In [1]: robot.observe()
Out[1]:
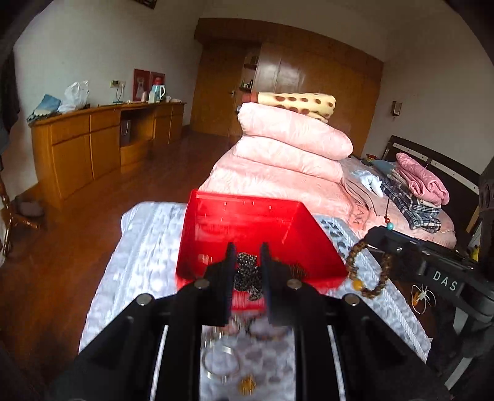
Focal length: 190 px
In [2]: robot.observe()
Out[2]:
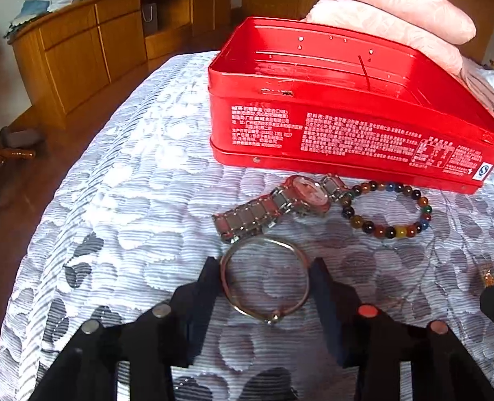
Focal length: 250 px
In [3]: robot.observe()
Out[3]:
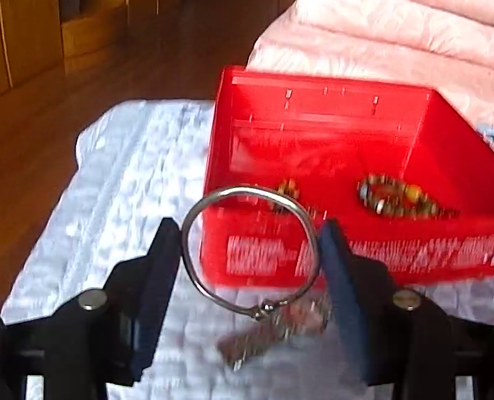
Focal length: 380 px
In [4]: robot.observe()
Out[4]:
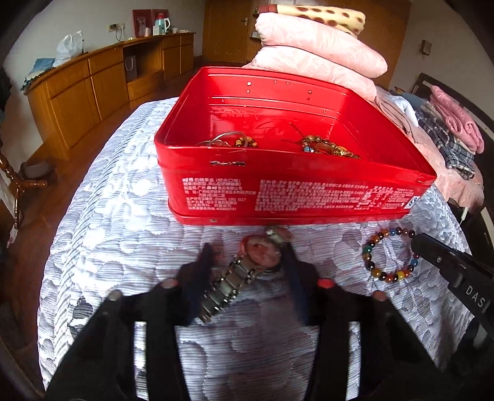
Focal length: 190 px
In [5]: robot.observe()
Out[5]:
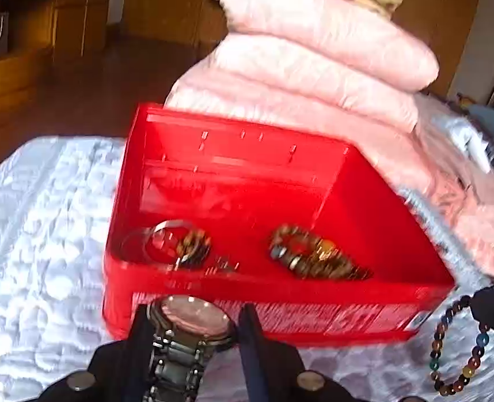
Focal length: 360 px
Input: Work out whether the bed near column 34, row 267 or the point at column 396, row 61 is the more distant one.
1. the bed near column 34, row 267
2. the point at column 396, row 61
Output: 2
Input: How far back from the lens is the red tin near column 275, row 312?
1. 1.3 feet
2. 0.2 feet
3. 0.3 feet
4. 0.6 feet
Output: 4
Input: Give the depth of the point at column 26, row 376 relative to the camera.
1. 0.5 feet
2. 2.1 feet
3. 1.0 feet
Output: 1
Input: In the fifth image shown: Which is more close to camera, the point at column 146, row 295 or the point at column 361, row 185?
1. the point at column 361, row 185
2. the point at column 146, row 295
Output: 2
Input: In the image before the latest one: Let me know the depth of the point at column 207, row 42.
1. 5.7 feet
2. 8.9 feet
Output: 2
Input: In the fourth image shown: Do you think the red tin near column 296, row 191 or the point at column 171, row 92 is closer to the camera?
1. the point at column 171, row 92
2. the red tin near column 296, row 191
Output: 2
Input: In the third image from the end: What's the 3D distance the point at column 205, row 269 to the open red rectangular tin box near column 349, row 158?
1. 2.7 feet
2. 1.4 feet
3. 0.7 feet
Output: 3
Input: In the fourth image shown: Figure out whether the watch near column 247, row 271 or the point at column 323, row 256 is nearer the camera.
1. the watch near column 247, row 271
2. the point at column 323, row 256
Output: 1
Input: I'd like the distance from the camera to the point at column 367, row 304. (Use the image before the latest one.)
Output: 0.2 feet
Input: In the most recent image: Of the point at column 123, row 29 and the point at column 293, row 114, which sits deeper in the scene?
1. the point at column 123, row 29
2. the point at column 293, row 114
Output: 1
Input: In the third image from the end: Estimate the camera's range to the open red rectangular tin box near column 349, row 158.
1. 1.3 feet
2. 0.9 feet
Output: 1
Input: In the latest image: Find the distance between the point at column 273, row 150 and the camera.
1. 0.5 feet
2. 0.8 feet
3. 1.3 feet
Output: 3
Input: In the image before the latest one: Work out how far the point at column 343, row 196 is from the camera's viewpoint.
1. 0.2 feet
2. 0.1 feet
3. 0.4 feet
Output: 3
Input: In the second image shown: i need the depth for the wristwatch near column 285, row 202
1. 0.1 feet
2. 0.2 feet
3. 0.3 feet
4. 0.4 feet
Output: 4
